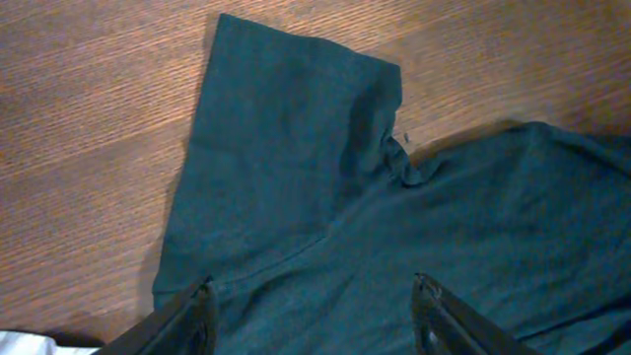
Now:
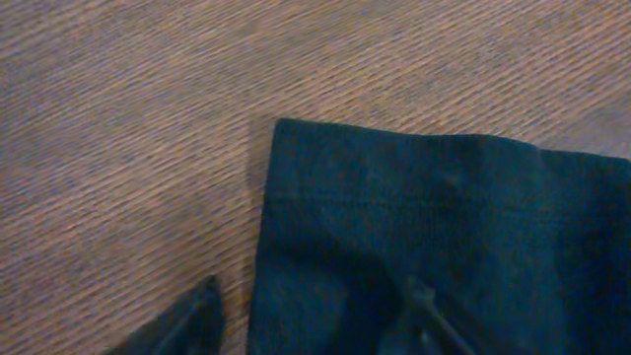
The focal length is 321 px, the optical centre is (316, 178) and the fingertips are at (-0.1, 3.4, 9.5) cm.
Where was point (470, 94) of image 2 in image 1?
[331, 18]
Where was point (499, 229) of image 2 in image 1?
[320, 84]
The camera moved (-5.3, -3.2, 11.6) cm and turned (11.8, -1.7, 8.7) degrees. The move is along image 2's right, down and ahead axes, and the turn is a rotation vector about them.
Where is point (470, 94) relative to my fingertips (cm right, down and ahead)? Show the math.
Same point in image 1: (331, 18)
Lens distortion: small
Corrected for the turn = (331, 18) rotated by (-11.8, 1.7, -8.7) degrees = (321, 92)
Disparity in x = 321 − 470 = -149 px
Pixels from centre = 321 − 316 = 5 px
Depth = (focal length × move right − pixels from centre × move ahead) ÷ disparity = (321 × (-5.3) − 5 × 11.6) ÷ (-149) = (-1701.3 − 58) ÷ (-149) = -1759.3 ÷ (-149) = 11.8 cm
Right of the camera = (x − centre x) × depth ÷ focal length = (470 − 316) × 11.8 ÷ 321 = 5.7 cm
Down from the camera = (y − centre y) × depth ÷ focal length = (94 − 178) × 11.8 ÷ 321 = -3.1 cm
Offset = (right, down, depth) − fingertips = (5.7, -3.1, 11.8) − (-0.1, 3.4, 9.5) = (5.8, -6.5, 2.3) cm
Between the fingers? no
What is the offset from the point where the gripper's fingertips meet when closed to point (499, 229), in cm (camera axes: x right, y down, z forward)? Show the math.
Same point in image 1: (320, 84)
Lens distortion: small
Corrected for the turn = (320, 84) rotated by (-11.8, 1.7, -8.7) degrees = (320, 152)
Disparity in x = 320 − 499 = -179 px
Pixels from centre = 320 − 316 = 4 px
Depth = (focal length × move right − pixels from centre × move ahead) ÷ disparity = (321 × (-5.3) − 4 × 11.6) ÷ (-179) = (-1701.3 − 46.4) ÷ (-179) = -1747.7 ÷ (-179) = 9.8 cm
Right of the camera = (x − centre x) × depth ÷ focal length = (499 − 316) × 9.8 ÷ 321 = 5.6 cm
Down from the camera = (y − centre y) × depth ÷ focal length = (229 − 178) × 9.8 ÷ 321 = 1.6 cm
Offset = (right, down, depth) − fingertips = (5.6, 1.6, 9.8) − (-0.1, 3.4, 9.5) = (5.7, -1.8, 0.3) cm
Between the fingers? no
